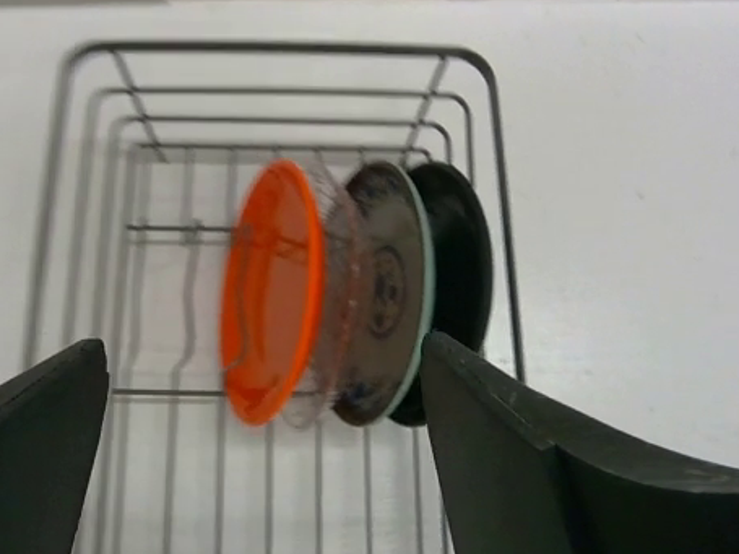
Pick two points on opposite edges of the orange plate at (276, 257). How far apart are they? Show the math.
True size ≈ 14.4 cm
Edges: (256, 425), (289, 160)
Size in the image = √((289 - 256)² + (425 - 160)²) = 267 px
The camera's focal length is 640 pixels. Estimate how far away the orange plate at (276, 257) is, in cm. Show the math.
Distance from the camera = focal length · true size / size in the image = 640 · 14.4 / 267 = 34.5 cm
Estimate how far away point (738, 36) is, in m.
0.507
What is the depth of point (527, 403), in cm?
9.8
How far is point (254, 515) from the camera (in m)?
0.406
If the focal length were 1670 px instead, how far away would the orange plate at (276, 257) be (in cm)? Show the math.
Distance from the camera = focal length · true size / size in the image = 1670 · 14.4 / 267 = 90.1 cm
